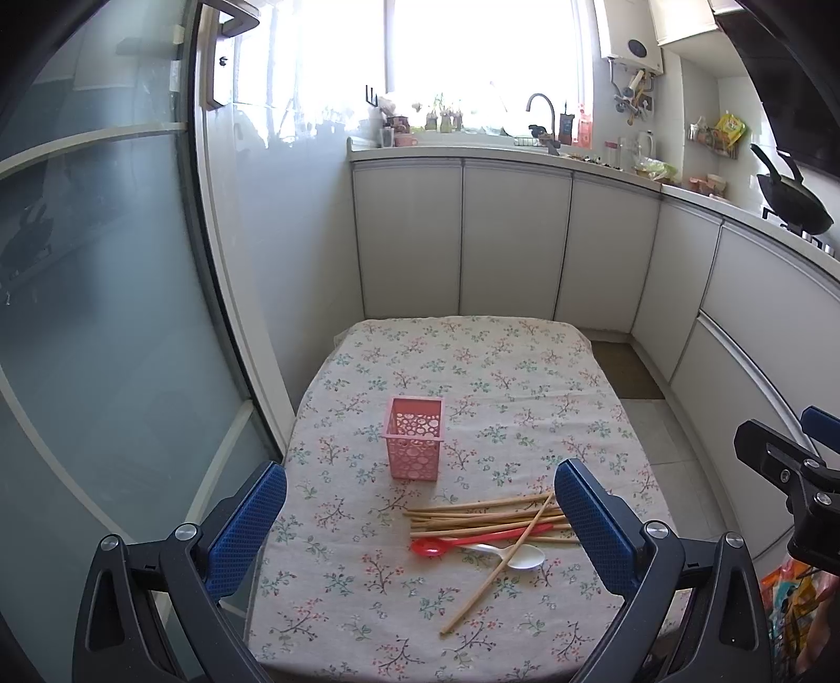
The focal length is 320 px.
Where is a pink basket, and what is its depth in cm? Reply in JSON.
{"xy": [407, 454], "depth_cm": 42.1}
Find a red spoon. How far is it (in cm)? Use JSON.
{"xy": [430, 546], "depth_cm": 36.4}
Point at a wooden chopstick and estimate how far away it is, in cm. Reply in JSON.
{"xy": [447, 629], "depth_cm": 27.9}
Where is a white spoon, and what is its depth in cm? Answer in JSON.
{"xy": [529, 556], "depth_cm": 34.6}
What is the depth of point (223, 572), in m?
0.062
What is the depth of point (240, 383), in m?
0.388
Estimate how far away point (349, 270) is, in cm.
113.7
